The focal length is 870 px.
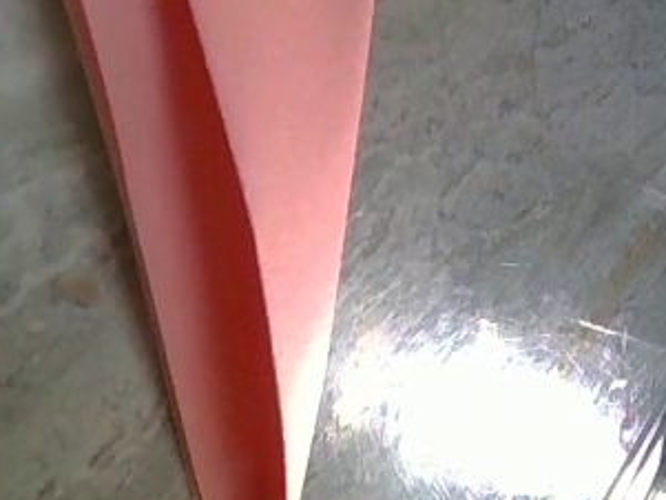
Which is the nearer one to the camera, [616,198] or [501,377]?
[501,377]

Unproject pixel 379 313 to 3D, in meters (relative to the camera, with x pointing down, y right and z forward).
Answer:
(0.008, 0.005, 0.105)

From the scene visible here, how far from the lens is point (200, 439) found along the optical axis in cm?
7.9

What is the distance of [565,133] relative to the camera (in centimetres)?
14.0

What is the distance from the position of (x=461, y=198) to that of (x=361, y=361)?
26mm

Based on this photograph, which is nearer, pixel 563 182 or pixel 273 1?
pixel 273 1

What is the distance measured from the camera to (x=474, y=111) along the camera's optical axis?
0.111 meters

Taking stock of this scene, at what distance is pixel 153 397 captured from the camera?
0.074m

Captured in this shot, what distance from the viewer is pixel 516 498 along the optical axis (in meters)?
0.179

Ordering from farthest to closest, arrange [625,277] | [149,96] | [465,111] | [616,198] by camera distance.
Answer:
[625,277] > [616,198] > [465,111] > [149,96]

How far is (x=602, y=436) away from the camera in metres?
0.227

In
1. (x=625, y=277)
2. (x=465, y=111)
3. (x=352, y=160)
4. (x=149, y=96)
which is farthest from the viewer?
(x=625, y=277)

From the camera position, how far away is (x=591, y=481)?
0.232m

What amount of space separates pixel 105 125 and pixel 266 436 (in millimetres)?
38

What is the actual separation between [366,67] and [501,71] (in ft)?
0.121

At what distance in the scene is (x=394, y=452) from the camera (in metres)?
0.121

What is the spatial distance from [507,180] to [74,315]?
78 mm

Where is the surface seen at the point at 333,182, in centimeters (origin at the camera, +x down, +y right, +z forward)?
(-0.6, 0.0, 8.3)

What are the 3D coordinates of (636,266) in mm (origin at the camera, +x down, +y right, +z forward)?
(4, 69, 204)

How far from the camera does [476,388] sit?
140 mm

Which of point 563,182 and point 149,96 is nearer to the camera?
point 149,96

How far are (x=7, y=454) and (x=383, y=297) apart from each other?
2.08 inches
